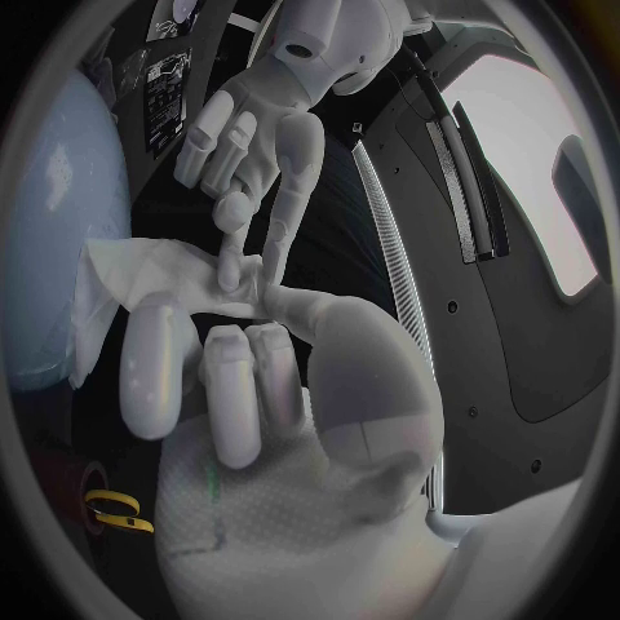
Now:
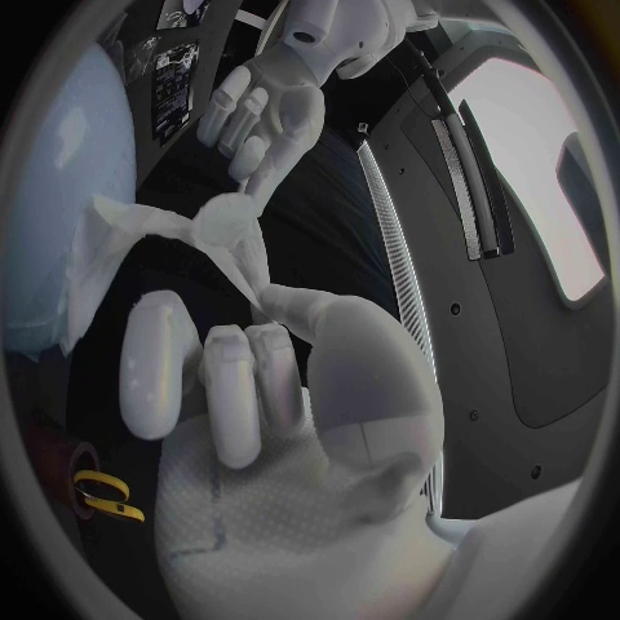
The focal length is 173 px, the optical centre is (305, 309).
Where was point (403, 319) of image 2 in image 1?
[401, 318]
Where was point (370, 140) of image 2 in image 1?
[364, 139]
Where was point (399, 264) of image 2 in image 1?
[396, 262]
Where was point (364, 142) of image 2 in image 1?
[359, 142]
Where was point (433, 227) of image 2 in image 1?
[429, 227]
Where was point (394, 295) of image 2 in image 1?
[391, 295]
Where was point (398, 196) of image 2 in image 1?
[394, 196]
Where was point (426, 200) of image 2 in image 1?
[422, 200]
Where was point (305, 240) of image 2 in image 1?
[301, 245]
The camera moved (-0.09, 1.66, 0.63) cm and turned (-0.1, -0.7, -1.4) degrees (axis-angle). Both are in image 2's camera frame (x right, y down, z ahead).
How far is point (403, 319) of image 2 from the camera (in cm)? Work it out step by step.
Match in image 1: (401, 318)
Lens distortion: too large to triangulate
Depth by eye ≈ 134.7 cm
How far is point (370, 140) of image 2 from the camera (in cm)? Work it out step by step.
Match in image 1: (364, 139)
Lens distortion: too large to triangulate
Depth by eye ≈ 210.6 cm
